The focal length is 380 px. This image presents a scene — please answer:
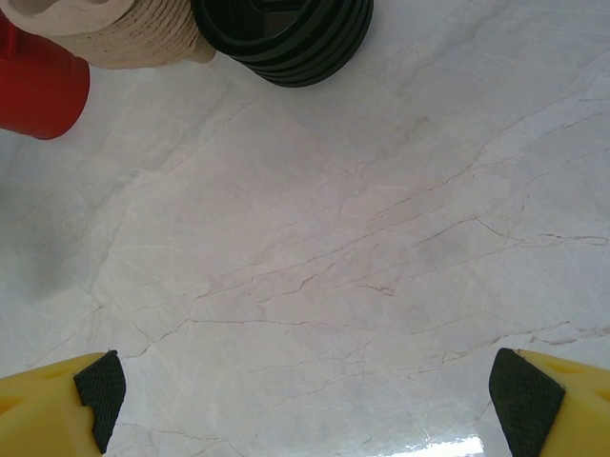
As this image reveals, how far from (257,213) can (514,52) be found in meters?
0.179

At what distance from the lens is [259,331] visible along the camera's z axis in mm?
250

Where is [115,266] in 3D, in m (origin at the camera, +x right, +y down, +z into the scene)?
(-0.146, 0.029, 0.294)

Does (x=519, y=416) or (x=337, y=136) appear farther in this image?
(x=337, y=136)

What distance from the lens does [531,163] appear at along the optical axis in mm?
201

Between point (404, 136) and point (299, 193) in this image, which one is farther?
point (299, 193)

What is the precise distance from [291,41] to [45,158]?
266 mm

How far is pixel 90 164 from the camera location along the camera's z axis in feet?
1.014

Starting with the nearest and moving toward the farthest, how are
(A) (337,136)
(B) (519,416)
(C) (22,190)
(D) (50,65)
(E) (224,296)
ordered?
1. (B) (519,416)
2. (A) (337,136)
3. (E) (224,296)
4. (D) (50,65)
5. (C) (22,190)

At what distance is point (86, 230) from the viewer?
0.307 m

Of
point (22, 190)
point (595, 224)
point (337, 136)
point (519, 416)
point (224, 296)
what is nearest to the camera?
point (519, 416)

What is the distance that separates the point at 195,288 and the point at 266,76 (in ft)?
0.498

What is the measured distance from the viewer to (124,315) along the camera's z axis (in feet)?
0.948

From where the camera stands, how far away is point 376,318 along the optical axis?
0.737 ft

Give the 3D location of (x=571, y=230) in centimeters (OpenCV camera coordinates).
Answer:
(14.1, 0.1, 19.3)

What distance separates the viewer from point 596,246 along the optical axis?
19.0 centimetres

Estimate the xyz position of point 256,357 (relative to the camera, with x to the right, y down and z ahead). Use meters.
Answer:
(-0.029, 0.085, 0.250)

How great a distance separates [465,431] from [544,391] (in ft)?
0.527

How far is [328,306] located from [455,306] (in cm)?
7.4

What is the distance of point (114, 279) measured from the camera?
29.4 centimetres

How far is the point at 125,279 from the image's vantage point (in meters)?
0.290

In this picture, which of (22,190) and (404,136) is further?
(22,190)

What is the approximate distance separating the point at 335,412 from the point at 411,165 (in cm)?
15.8
